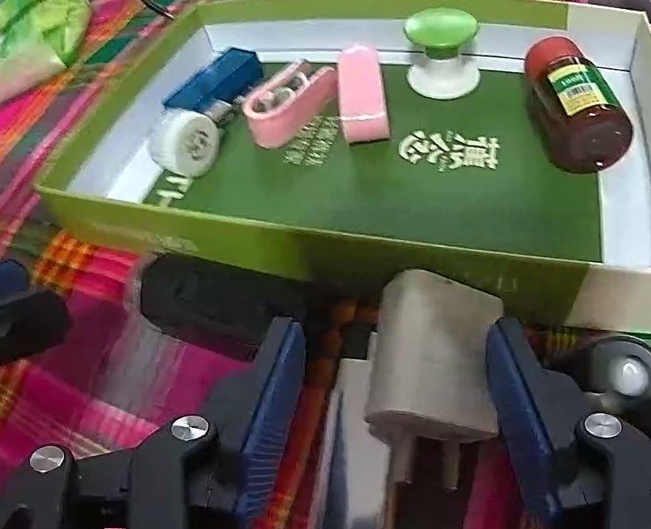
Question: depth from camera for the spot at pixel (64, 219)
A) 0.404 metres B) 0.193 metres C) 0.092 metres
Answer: B

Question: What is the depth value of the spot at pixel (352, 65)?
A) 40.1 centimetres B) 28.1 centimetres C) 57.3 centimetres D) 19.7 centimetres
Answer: D

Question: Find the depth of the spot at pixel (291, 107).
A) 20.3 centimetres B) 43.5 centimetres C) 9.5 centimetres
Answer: A

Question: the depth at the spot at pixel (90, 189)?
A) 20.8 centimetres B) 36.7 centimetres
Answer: A

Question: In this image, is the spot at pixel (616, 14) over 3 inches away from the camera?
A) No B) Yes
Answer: B

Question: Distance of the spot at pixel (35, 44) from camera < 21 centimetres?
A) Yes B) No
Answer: B

